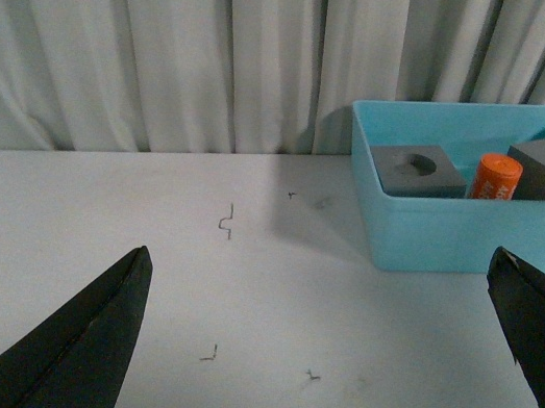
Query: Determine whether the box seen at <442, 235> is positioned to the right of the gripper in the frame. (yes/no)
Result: Yes
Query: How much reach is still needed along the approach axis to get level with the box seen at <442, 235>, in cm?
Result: Depth-wise, along the approach, the box seen at <442, 235> lies in front of the fingers by 24.5 centimetres.
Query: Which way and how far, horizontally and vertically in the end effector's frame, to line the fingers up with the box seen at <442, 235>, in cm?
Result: To line the gripper up with the box seen at <442, 235> in its own frame, it should move 16.0 centimetres to the right and 19.9 centimetres down.
